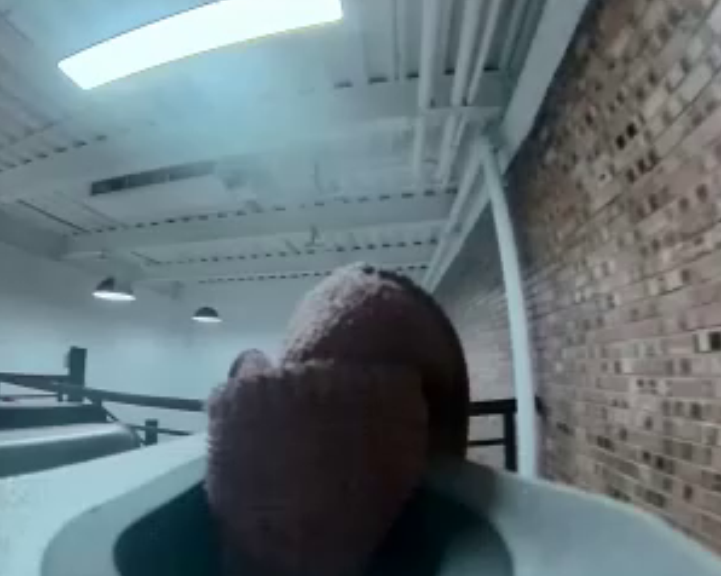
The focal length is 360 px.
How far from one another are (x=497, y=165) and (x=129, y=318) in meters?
6.082

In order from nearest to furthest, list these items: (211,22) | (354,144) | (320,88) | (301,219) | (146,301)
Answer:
(211,22) → (320,88) → (354,144) → (301,219) → (146,301)

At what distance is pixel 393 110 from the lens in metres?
2.161

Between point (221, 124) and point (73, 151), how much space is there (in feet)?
5.078

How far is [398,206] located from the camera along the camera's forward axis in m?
4.011

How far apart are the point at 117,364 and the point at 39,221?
108.55 inches

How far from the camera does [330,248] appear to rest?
5400 mm

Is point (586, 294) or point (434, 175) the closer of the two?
point (586, 294)

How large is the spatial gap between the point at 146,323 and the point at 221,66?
537.2cm

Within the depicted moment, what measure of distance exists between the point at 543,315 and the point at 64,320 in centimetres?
579.5

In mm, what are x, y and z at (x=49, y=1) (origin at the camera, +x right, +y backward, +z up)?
(-1573, -1140, 1499)

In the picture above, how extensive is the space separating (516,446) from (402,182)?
262.0 cm

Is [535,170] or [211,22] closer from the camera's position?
[211,22]

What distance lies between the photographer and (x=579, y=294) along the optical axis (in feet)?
5.243

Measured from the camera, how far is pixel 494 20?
1.364 meters

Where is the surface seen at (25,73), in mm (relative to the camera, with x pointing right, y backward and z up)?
(-2169, -1546, 1399)

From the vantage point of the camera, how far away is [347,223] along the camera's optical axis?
4050 millimetres

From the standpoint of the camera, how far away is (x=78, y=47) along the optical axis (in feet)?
4.897

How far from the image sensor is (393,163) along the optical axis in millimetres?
2885

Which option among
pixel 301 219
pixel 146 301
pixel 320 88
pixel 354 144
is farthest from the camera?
pixel 146 301

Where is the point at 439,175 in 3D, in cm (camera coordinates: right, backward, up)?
(63.2, -281.3, 86.6)

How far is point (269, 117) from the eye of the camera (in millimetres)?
2260
